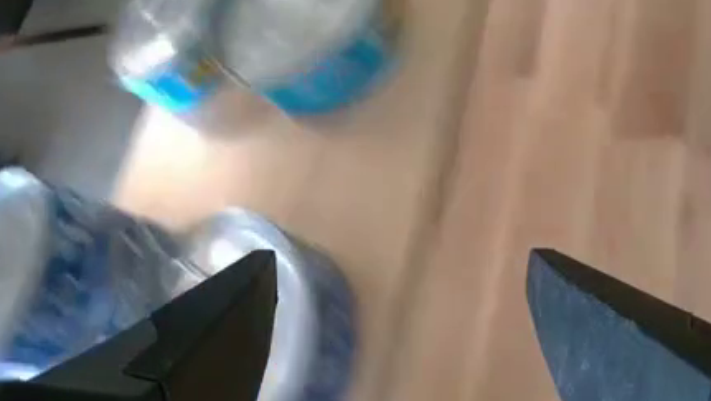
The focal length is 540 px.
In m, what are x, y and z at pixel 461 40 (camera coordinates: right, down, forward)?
(0.043, -0.065, 0.214)

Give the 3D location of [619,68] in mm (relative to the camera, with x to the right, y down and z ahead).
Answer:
(163, -82, 326)

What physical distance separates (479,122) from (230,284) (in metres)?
0.31

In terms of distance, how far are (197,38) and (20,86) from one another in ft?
10.94

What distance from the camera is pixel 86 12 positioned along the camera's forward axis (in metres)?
2.86

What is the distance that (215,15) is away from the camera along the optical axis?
257 millimetres

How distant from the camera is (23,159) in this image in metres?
2.66

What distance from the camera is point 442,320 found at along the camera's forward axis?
13.11 inches

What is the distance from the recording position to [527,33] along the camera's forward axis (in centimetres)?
36.9

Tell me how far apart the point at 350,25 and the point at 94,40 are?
9.582 ft

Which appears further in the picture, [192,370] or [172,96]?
[172,96]

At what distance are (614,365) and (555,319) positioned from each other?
0.68 inches

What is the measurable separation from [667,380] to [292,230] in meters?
0.17

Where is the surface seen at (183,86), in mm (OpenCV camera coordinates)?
(-88, -59, 273)

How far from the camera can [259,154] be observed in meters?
0.25

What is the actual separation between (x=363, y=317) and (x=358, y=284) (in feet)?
0.04

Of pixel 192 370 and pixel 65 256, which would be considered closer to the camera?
pixel 192 370

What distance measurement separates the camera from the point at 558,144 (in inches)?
13.04

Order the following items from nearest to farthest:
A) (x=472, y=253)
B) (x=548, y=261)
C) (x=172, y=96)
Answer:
1. (x=548, y=261)
2. (x=172, y=96)
3. (x=472, y=253)

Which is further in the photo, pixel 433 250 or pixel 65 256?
pixel 433 250

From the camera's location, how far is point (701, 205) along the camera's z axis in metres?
0.28

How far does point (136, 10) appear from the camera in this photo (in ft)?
0.99

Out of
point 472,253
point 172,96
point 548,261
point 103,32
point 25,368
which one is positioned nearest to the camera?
point 548,261
